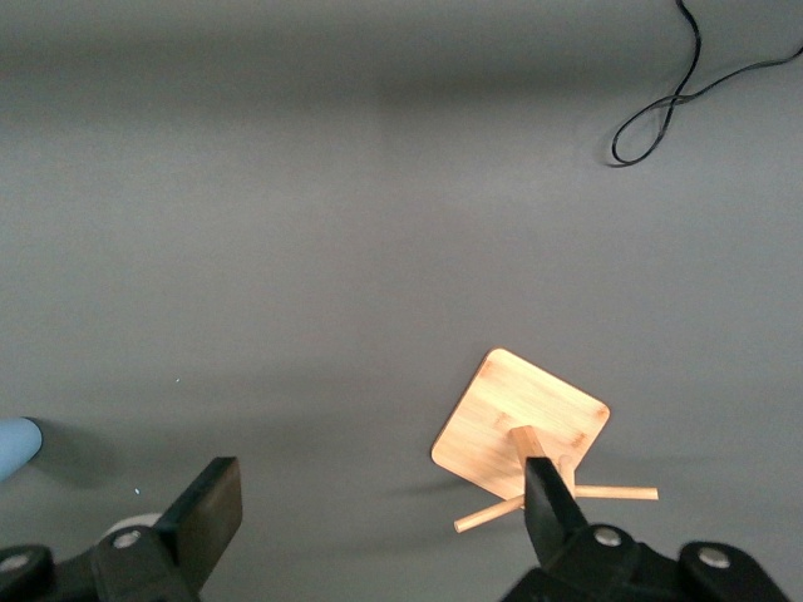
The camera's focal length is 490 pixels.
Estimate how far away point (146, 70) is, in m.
0.544
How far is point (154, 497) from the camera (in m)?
0.618
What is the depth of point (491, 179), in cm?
54.6
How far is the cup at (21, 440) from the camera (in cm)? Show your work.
Real size ≈ 6.2 cm
Opposite edges: (21, 418), (21, 468)
Apparent size = 468 − 418 = 50 px
Depth = focal length × real size ÷ apparent size = 490 × 6.2 ÷ 50 = 60.8 cm
